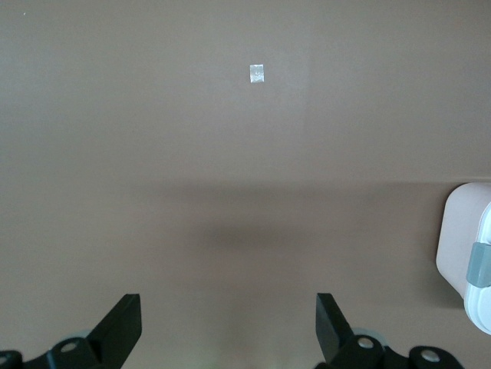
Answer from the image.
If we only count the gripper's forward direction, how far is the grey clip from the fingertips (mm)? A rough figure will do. Approx. 247 mm
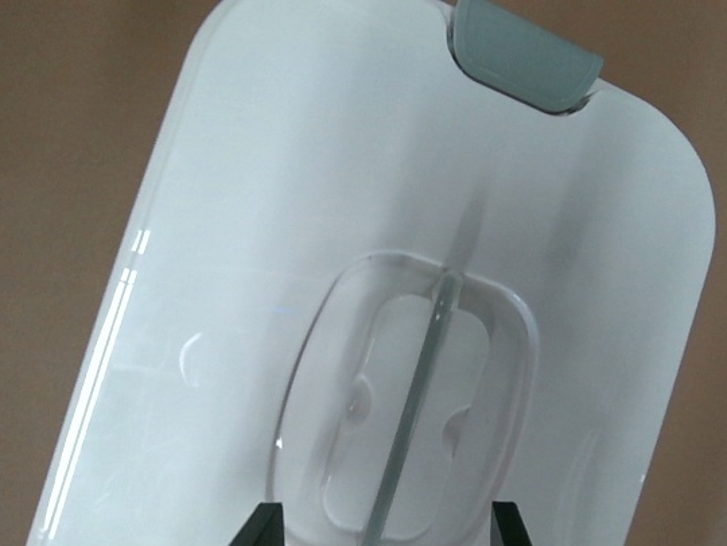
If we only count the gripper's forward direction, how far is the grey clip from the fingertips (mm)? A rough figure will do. Approx. 69 mm
